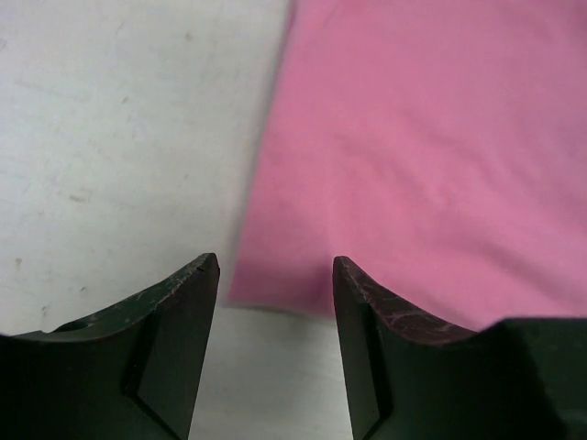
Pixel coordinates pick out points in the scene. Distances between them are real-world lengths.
- Point (133, 181) from point (401, 318), distance?
- About 5.5 in
- Point (326, 381) from point (322, 329), distance?
- About 1.0 in
- Point (141, 253) from point (162, 186), distance?
- About 1.3 in
- Tell me the distance from the viewpoint to point (162, 186).
- About 6.8 in
